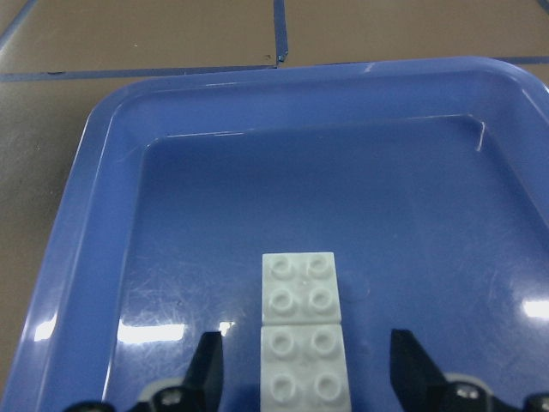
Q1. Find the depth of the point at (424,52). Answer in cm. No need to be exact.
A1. Its depth is about 32cm.

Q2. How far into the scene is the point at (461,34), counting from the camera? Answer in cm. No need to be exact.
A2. Maybe 33cm.

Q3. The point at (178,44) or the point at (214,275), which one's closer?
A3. The point at (214,275) is in front.

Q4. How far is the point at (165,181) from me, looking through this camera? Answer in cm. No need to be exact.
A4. Its depth is about 24cm.

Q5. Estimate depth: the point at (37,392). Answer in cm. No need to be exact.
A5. That's 14cm.

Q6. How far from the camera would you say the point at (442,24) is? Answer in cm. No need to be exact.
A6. It's about 34cm away.

